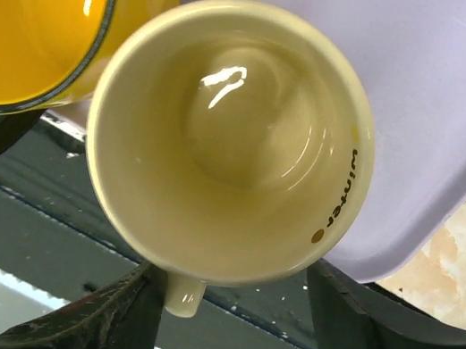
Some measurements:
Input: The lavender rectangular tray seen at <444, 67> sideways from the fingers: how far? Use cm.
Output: 10.1 right
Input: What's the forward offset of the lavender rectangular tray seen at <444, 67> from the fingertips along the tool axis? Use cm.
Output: 8.5
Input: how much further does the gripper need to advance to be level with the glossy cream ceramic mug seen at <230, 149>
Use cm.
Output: 2.6
